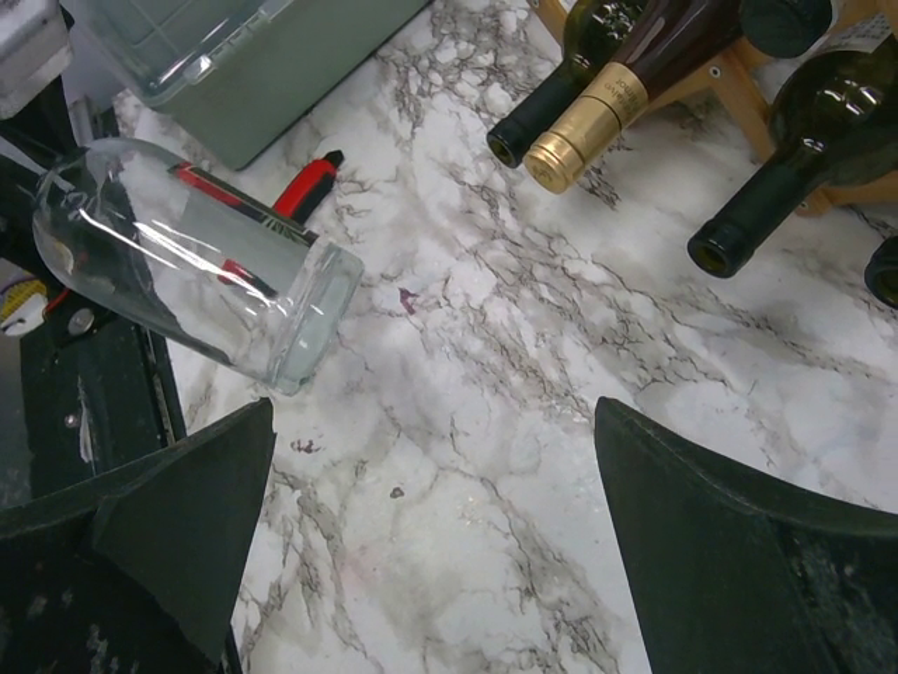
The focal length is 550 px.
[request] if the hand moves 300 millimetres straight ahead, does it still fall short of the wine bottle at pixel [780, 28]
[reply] No
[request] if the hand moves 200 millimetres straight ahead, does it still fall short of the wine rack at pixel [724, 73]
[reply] Yes
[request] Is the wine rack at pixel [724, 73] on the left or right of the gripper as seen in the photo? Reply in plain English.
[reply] The lateral correction needed for the wine rack at pixel [724, 73] is to the right.
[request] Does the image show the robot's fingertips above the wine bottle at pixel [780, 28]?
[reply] No.
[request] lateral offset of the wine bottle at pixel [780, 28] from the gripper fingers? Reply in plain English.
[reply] Centering the tool tip on the wine bottle at pixel [780, 28] calls for a sideways translation of 11.8 centimetres right.
